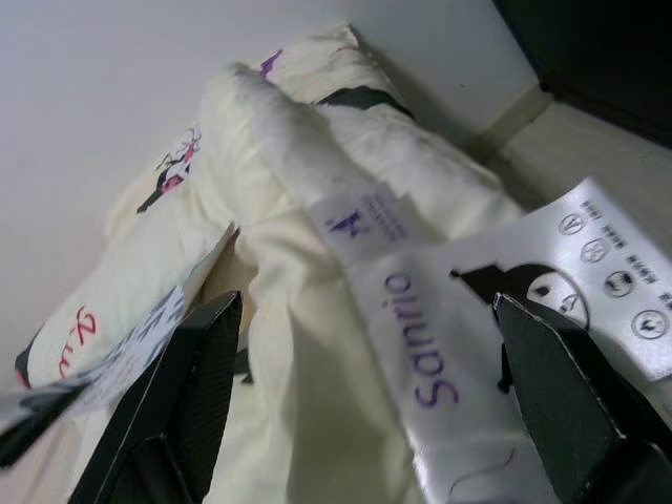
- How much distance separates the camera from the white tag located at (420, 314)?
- 13.4 cm
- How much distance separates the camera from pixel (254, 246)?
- 21.6 cm
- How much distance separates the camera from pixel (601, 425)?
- 6.9 cm
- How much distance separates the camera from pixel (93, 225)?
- 92.8 cm
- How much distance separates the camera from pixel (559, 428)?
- 8.1 cm
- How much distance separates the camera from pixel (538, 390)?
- 9.0 cm
